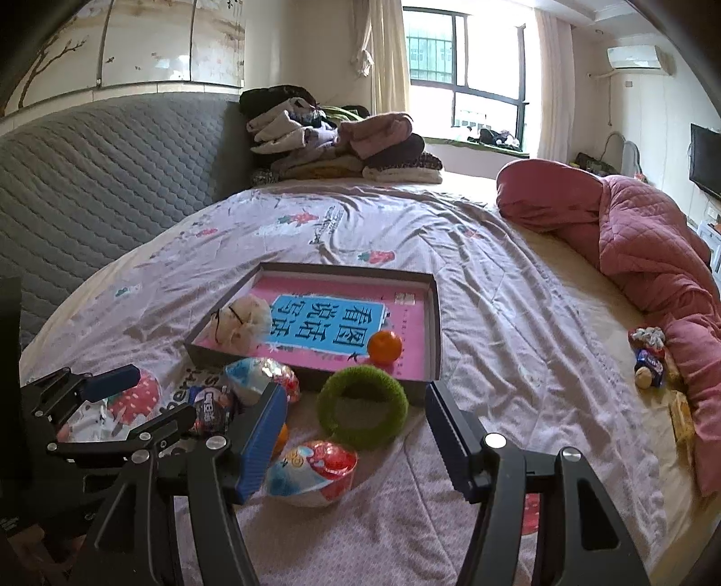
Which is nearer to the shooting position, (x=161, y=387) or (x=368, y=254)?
(x=161, y=387)

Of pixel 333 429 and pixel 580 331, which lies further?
pixel 580 331

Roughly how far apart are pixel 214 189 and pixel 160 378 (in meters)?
1.061

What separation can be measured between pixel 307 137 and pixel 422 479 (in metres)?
1.421

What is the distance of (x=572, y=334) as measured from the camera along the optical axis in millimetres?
320

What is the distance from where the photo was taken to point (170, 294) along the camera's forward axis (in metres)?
0.432

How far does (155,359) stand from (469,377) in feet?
1.327

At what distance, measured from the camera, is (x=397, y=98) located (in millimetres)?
1947

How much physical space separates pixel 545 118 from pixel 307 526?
3275 mm

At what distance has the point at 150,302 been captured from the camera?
41.1 centimetres

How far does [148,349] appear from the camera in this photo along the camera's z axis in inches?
12.60

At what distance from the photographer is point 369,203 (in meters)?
0.811

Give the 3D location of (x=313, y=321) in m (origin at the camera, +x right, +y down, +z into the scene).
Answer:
(-0.060, 0.008, 0.371)

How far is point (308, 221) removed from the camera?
26.81 inches

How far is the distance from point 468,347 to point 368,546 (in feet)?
0.827

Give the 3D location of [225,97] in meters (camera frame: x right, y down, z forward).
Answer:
(-0.705, -1.165, 1.008)

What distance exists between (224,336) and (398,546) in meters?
0.282

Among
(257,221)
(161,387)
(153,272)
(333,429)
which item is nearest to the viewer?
(333,429)

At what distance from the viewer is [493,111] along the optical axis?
240.3 centimetres

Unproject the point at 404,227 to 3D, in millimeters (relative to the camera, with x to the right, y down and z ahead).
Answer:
(115, -215, 647)

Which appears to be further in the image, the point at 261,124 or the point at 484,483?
the point at 261,124

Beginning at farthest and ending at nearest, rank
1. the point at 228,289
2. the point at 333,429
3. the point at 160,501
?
the point at 228,289
the point at 333,429
the point at 160,501

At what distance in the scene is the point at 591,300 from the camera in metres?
0.414
